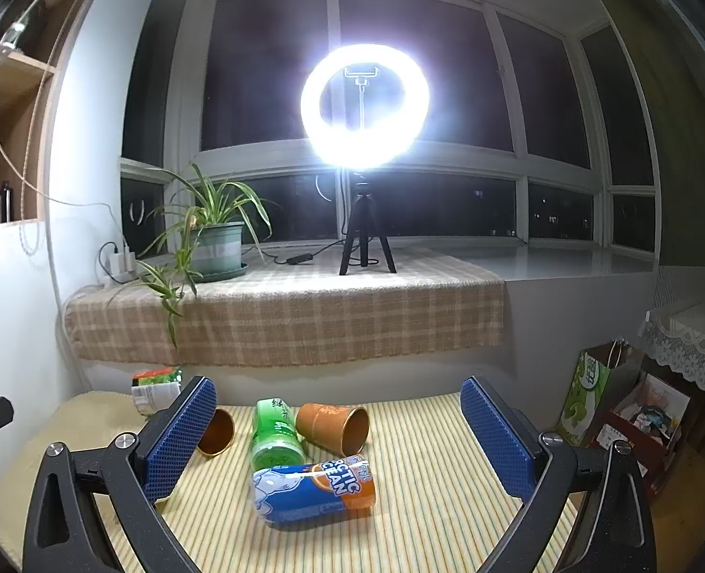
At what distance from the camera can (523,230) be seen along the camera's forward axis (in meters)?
1.286

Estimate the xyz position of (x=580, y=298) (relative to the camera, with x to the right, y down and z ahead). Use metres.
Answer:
(0.527, 0.023, 0.525)

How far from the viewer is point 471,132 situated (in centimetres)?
118.7

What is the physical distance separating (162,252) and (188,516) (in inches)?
42.85

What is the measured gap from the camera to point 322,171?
1.155m

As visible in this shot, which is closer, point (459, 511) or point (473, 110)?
point (459, 511)

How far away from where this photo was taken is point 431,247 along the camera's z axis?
1258 mm

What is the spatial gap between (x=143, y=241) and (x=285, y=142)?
2.235ft

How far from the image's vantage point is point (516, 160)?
1201 mm

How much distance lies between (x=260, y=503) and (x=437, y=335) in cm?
38.9

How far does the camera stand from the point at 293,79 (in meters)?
1.041

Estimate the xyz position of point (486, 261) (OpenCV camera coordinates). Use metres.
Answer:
(0.366, -0.070, 0.739)

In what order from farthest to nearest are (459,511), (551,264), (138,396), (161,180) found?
(161,180) → (551,264) → (138,396) → (459,511)

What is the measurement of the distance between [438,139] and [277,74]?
78.5 cm

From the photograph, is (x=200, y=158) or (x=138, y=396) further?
(x=200, y=158)

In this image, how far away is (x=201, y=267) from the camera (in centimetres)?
54.8

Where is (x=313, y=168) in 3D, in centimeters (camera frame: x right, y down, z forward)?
(-15.3, -48.5, 112.4)

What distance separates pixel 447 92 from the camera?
1.131m

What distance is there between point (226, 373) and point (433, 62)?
152.9 cm

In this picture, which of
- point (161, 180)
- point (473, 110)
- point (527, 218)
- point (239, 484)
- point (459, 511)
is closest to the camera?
point (459, 511)

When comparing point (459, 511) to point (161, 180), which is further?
point (161, 180)

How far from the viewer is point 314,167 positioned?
1125mm

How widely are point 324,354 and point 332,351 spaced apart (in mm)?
14
